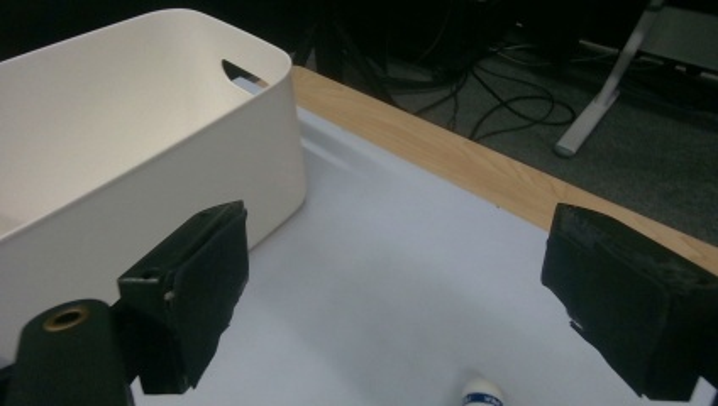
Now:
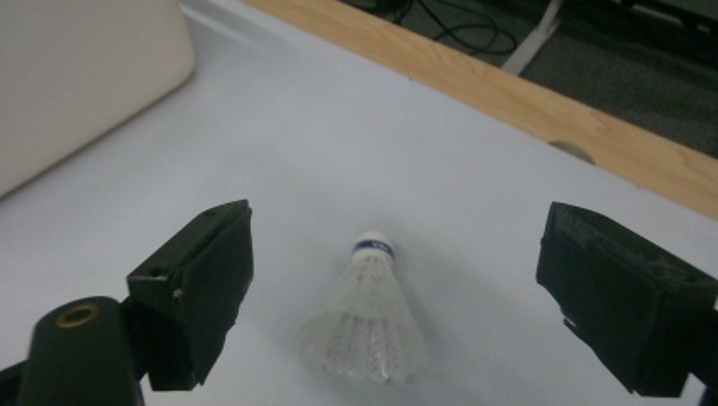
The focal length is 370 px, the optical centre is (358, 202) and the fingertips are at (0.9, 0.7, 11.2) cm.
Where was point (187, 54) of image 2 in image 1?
[301, 184]
